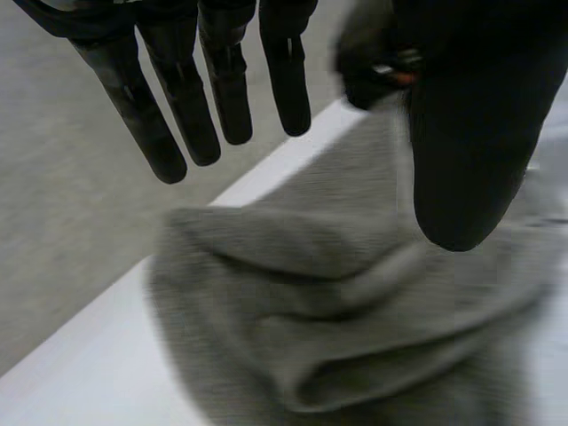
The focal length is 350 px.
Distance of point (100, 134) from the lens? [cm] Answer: 64.1 cm
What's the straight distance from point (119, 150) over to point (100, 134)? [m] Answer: 0.042 m
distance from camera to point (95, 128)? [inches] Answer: 25.0 in
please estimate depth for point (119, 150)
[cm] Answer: 66.0 cm
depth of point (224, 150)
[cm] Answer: 77.3 cm
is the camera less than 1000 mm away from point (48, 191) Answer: Yes
